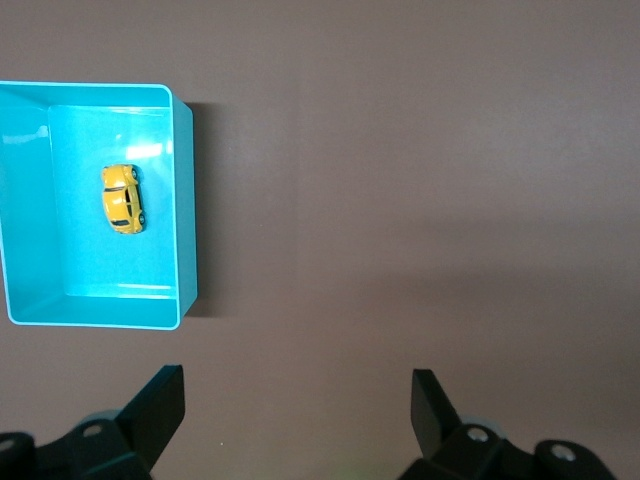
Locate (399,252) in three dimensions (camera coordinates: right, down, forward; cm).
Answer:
(11.9, 1.3, 60.6)

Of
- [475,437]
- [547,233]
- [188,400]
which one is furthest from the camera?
[188,400]

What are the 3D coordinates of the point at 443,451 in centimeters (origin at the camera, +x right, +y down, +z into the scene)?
(3.1, 5.4, 10.0)

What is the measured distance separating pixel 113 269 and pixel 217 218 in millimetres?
188

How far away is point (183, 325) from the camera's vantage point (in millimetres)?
633

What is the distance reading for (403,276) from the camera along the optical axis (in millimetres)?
612

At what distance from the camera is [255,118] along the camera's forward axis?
1.893 feet

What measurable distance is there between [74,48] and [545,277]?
794 mm

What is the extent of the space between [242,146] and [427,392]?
520 millimetres

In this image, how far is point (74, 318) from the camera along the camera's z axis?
543 mm

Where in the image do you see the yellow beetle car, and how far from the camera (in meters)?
(123, 198), 0.565 meters

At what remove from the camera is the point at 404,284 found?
0.614m

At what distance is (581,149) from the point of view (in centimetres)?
57.6

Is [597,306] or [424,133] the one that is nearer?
[424,133]

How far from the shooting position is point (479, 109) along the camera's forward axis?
0.569m

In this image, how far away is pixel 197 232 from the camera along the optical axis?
1.989 ft

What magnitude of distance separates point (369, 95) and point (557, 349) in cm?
50.5

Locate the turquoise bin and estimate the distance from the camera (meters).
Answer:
(187, 200), 0.567 meters

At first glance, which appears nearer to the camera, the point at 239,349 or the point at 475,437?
the point at 475,437
